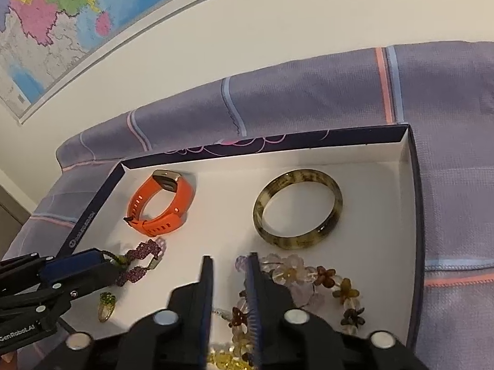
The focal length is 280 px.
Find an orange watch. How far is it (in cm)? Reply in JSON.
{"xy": [169, 220], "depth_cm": 22.3}
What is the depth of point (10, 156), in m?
0.852
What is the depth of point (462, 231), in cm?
11.8
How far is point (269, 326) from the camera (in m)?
0.073
